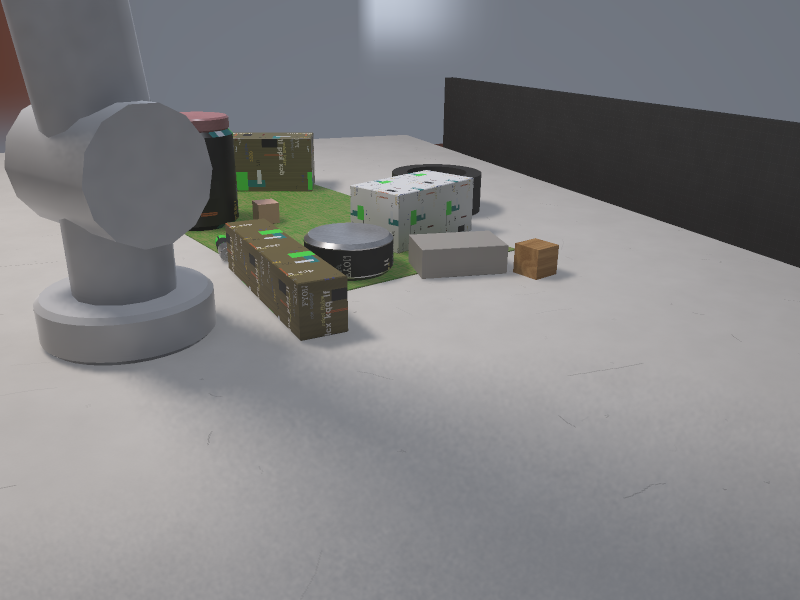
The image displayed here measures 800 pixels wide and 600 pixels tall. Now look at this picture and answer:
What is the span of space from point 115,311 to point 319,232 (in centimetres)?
23.3

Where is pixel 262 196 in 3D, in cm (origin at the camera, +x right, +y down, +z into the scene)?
(-19.1, -14.3, 96.4)

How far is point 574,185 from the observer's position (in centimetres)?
118.0

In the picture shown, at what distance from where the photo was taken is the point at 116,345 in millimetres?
467

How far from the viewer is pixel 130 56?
445 mm

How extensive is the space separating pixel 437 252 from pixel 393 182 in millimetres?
149

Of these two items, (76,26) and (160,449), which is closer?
(160,449)

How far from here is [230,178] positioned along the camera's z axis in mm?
796

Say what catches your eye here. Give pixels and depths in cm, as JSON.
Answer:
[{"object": "box", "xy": [414, 205], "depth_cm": 71.8}]

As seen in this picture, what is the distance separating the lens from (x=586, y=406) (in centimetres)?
42.9

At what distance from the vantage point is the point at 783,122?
0.800m

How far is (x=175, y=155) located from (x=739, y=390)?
0.401 meters

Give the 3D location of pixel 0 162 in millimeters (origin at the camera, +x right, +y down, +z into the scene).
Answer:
(-688, -237, 1199)

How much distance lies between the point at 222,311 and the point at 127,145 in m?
0.172

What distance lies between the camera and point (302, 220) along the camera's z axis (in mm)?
843

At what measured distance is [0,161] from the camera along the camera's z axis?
3.964ft

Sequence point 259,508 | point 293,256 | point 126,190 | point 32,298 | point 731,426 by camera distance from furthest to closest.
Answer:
point 32,298 → point 293,256 → point 126,190 → point 731,426 → point 259,508

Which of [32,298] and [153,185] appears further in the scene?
[32,298]
